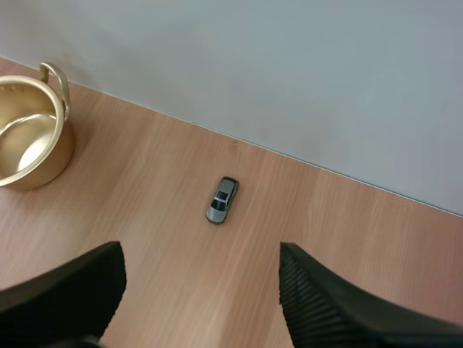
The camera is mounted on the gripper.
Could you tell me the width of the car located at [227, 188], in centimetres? 2.4 centimetres
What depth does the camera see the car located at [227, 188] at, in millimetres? 376 millimetres
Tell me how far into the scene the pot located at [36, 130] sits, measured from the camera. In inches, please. 17.0 inches
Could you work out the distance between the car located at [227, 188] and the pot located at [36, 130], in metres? 0.315 metres
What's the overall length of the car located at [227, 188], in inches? 2.5 inches
